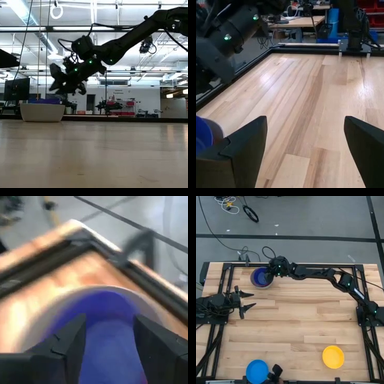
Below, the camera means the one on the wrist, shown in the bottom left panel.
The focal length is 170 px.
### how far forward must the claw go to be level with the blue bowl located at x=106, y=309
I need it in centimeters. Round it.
8 centimeters

